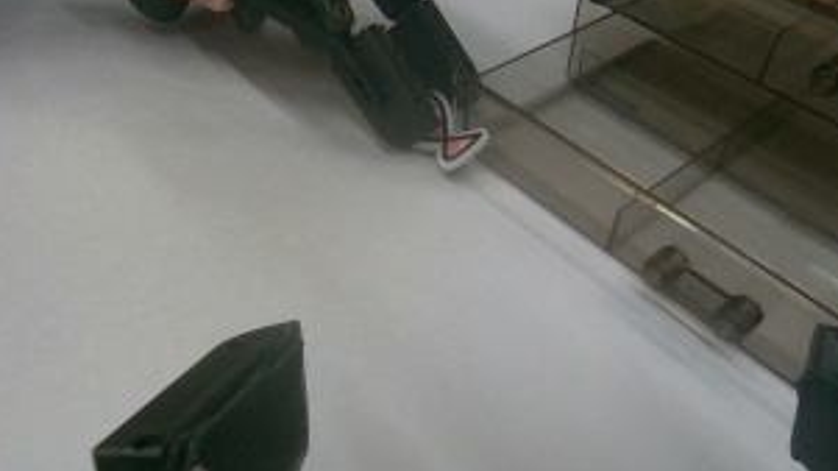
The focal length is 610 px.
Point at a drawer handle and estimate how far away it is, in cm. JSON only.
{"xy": [733, 316], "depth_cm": 16.9}
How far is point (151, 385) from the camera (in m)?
0.161
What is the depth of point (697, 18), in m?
0.215
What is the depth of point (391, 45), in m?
0.208
